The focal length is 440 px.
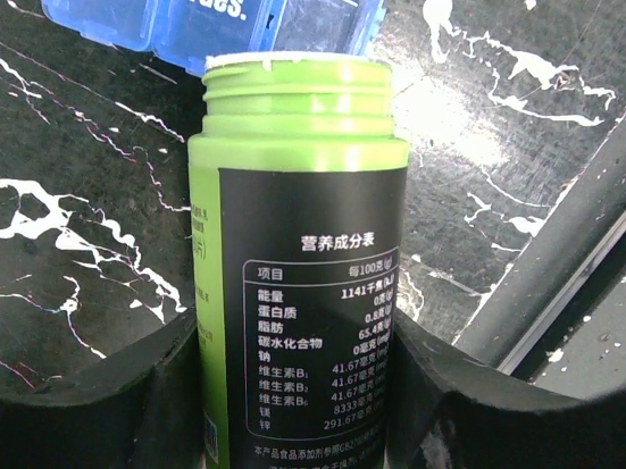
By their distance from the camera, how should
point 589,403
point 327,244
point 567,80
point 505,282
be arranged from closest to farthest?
point 589,403 → point 327,244 → point 567,80 → point 505,282

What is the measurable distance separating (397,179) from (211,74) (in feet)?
0.140

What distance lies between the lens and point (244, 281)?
0.286 feet

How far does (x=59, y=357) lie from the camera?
0.175 metres

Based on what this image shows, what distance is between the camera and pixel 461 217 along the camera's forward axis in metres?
0.168

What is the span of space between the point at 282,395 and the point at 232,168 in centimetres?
4.7

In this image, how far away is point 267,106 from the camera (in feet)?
0.270

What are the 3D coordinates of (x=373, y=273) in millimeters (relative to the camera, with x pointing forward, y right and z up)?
(91, 12, -8)

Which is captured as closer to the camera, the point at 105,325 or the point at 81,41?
the point at 81,41

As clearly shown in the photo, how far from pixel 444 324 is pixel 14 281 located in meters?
0.170

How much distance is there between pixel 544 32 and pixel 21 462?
17.3cm

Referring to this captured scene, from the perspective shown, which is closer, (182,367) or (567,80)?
(182,367)

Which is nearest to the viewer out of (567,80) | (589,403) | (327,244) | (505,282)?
(589,403)

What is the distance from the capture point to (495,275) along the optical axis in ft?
0.584

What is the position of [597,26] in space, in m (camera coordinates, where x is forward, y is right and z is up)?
(0.148, 0.093, 0.068)

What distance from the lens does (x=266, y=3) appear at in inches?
4.63

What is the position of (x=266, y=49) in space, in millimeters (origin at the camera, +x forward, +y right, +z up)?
(123, -13, 51)

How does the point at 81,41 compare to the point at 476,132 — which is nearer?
the point at 81,41

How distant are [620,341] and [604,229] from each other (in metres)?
0.049

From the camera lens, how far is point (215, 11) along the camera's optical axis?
0.118m

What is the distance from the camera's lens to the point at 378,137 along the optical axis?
0.088 meters

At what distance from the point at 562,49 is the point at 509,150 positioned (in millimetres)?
36

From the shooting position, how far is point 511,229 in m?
0.172
